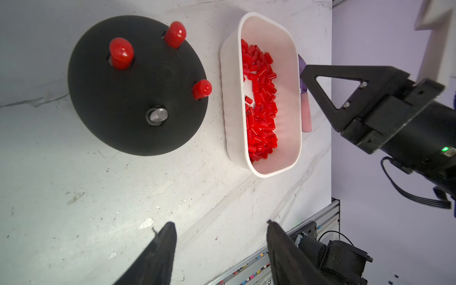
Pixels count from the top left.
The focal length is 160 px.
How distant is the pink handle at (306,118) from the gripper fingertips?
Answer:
It's 42 cm.
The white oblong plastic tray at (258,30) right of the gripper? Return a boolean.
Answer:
True
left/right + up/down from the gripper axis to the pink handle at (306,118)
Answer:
Shift 22 cm to the right and 6 cm down.
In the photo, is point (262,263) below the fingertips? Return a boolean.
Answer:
True.
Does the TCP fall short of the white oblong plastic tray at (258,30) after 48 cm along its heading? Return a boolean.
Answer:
False
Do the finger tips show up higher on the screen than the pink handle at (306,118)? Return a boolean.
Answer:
False.
